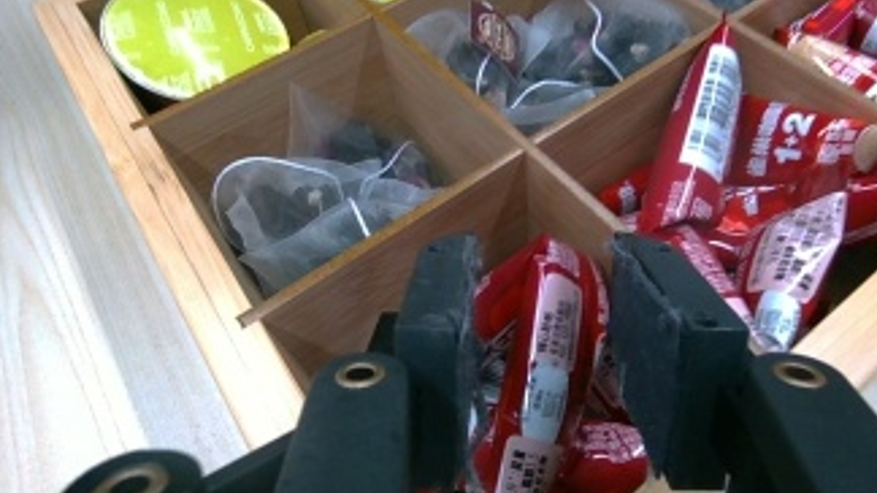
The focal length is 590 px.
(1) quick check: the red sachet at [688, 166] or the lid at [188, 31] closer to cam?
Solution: the red sachet
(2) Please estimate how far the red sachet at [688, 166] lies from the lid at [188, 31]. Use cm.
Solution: 15.4 cm
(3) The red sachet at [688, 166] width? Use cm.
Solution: 1.6 cm
